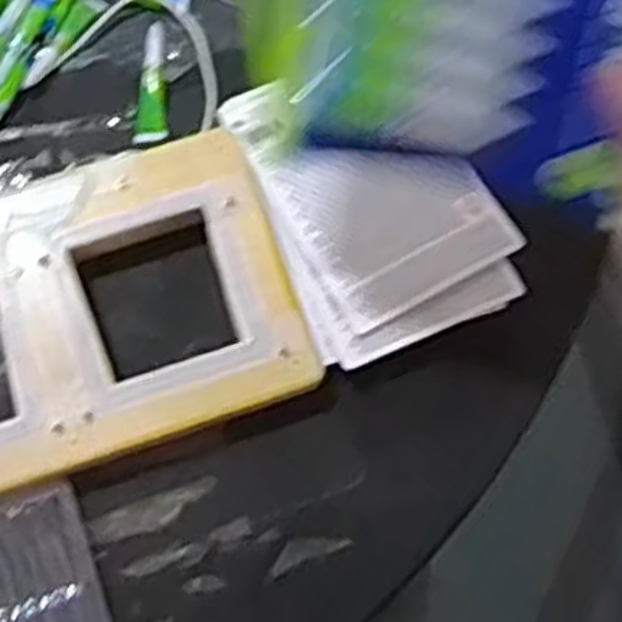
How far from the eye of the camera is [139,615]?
557 mm

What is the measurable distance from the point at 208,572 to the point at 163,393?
105mm

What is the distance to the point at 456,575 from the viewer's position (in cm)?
134.3

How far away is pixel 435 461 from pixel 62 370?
0.742 feet

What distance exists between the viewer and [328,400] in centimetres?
59.0

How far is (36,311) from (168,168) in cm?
11.7

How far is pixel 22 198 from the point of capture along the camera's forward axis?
559 millimetres

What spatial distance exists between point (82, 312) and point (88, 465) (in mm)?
88

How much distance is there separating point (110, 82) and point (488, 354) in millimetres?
302

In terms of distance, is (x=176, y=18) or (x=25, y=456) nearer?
(x=25, y=456)

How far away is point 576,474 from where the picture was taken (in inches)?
51.84

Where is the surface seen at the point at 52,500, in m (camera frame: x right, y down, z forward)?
(-0.150, 0.109, 0.551)

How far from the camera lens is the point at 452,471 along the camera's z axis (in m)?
0.591

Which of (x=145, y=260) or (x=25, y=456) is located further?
(x=145, y=260)

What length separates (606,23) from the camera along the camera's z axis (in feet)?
1.221

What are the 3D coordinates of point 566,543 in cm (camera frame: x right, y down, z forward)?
(32.4, 29.4, 133.2)

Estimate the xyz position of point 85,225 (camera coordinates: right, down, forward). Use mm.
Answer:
(-135, -51, 557)

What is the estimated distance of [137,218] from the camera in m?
0.565

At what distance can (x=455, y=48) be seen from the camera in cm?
38.6
